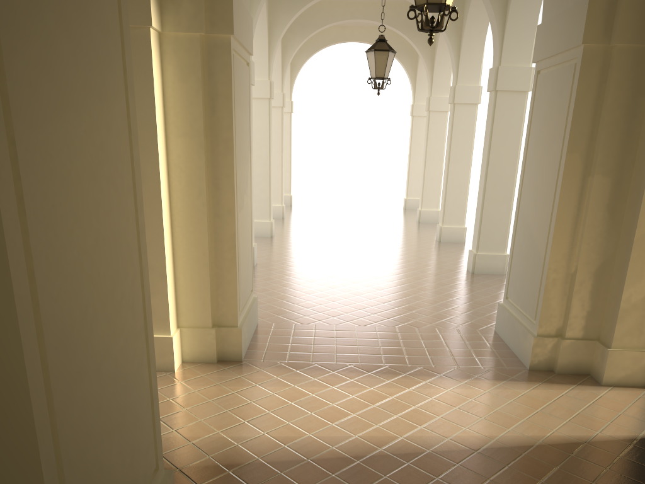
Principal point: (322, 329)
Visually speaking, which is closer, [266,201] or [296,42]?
[266,201]

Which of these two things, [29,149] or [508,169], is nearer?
[29,149]

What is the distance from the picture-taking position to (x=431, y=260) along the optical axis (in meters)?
12.8

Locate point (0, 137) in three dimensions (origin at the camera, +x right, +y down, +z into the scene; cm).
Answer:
(-104, -62, 178)

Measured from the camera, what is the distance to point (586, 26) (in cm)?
553

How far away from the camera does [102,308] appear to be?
263 cm

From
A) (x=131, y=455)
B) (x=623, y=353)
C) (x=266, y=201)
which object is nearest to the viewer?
(x=131, y=455)

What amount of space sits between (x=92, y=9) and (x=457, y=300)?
26.2 feet

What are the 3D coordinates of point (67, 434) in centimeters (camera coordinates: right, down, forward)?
(-107, 44, 230)

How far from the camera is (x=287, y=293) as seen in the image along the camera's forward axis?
978cm

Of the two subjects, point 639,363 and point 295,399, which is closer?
point 295,399

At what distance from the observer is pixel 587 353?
21.5 feet

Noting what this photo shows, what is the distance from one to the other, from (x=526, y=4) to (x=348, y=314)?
6.59 meters

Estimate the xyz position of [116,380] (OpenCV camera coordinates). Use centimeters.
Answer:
(-106, 26, 283)

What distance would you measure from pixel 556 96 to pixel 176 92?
4220 millimetres

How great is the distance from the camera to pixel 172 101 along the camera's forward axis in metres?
5.77

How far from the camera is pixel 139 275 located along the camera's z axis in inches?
123

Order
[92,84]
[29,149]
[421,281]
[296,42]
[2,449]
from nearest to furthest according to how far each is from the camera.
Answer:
[29,149], [2,449], [92,84], [421,281], [296,42]

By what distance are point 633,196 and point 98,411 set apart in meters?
5.76

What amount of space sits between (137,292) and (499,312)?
6011mm

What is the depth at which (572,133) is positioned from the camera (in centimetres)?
589

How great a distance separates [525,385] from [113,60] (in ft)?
17.4

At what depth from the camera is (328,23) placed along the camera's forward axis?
17048 mm
